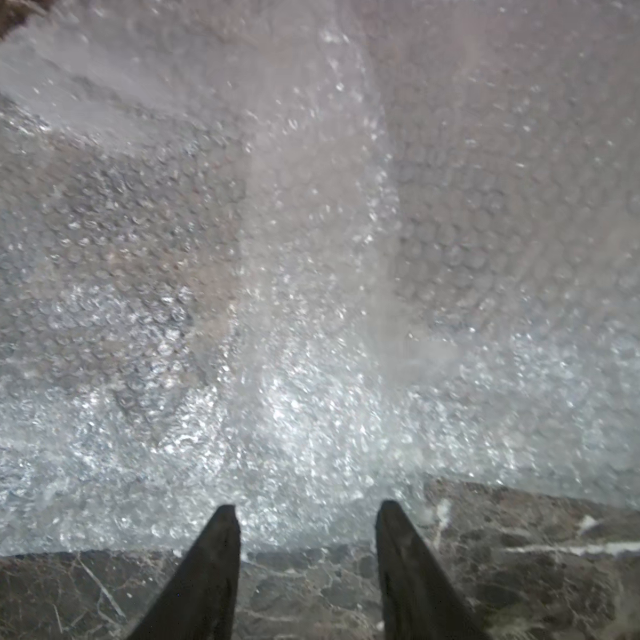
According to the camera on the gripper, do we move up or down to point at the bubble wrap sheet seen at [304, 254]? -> up
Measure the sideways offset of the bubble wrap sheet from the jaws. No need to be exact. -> left 3 millimetres
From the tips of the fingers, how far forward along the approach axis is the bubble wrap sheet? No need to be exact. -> 134 millimetres
